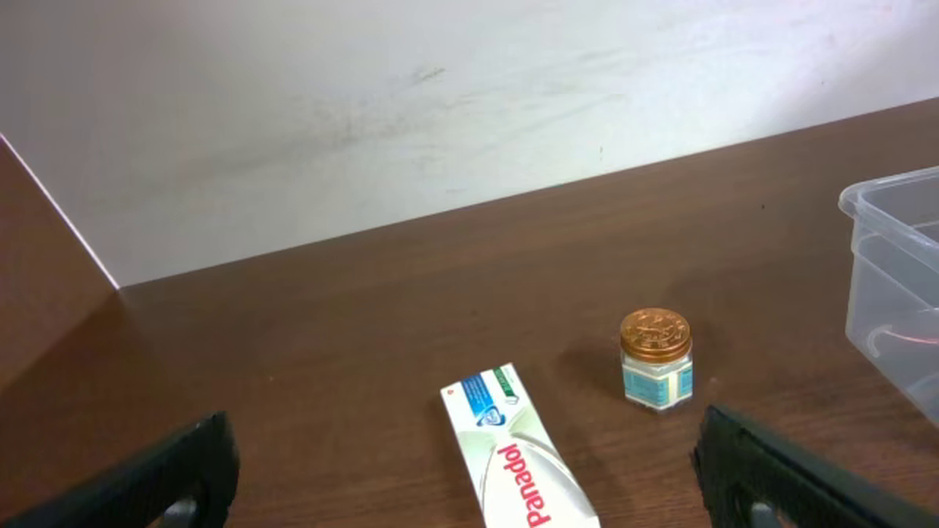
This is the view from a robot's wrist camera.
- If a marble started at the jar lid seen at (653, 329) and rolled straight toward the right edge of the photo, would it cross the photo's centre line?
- No
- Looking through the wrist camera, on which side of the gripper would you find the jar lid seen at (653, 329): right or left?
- Right
